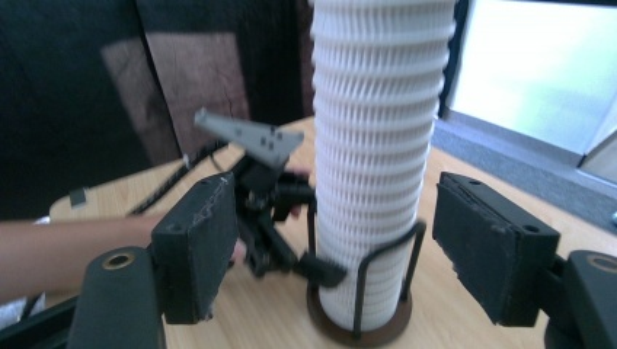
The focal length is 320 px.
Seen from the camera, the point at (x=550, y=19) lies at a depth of 1.4 metres.
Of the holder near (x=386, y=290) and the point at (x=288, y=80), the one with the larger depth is the point at (x=288, y=80).
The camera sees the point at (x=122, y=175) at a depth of 1.2 metres.
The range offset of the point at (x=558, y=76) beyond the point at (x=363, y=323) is 1.1 metres.
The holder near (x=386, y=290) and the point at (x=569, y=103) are 1.7 metres apart.
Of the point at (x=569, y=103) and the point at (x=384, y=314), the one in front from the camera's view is the point at (x=384, y=314).
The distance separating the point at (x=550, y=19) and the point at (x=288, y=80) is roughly 1.2 metres.
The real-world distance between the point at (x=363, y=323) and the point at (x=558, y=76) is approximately 1.7 metres.
